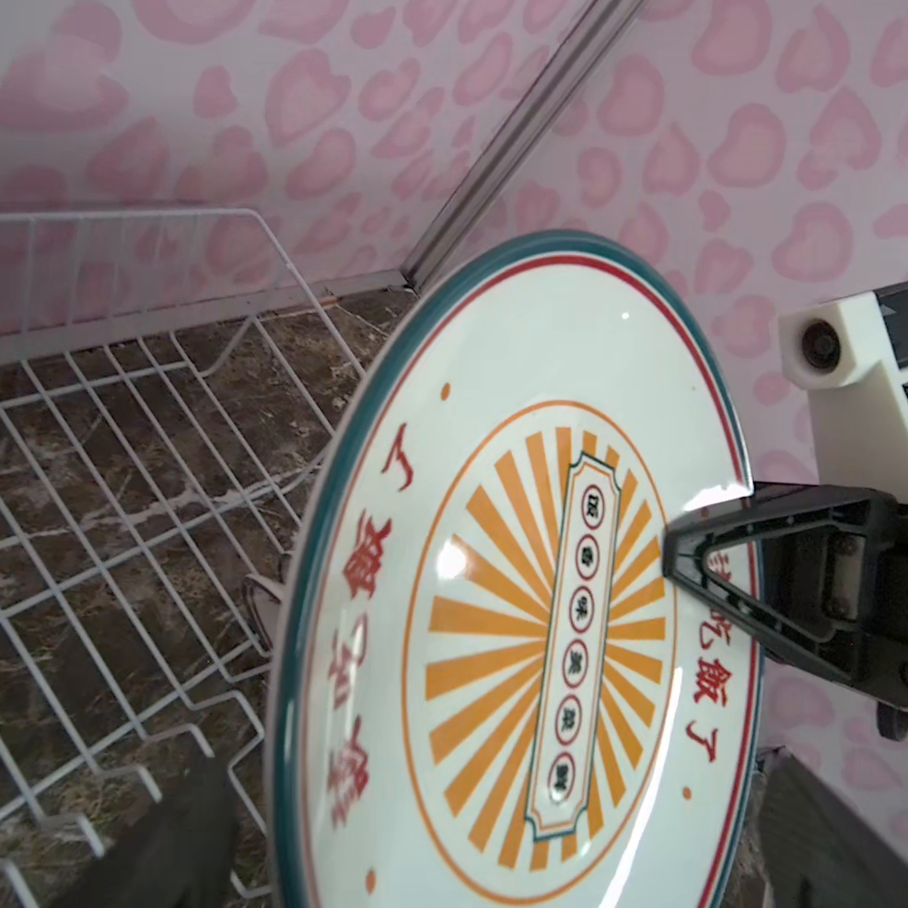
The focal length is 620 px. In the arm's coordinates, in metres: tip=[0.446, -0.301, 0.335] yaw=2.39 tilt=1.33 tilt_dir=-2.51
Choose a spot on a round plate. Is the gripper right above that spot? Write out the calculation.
Round plate: at (513, 706)
Spot straight below the gripper: (359, 854)
Gap right in the picture ≈ 0.039 m
Gap up in the picture ≈ 0.038 m
Picture right, in the arm's axes = (cos(yaw), sin(yaw)) = (cos(2.39), sin(2.39)) = (-0.731, 0.683)
Picture up, in the arm's axes = (-sin(yaw), cos(yaw)) = (-0.683, -0.731)
Move = gap right × picture right + gap up × picture up = 0.039 × (-0.731, 0.683) + 0.038 × (-0.683, -0.731) = (-0.054, -0.001) m
Target = tip + move = (0.446, -0.301) + (-0.054, -0.001) = (0.392, -0.302) m
Length of the move = √((-0.054)² + (-0.001)²) = 0.054 m
Lined up (within 0.02 m)? 0.054 ≥ 0.02, so no
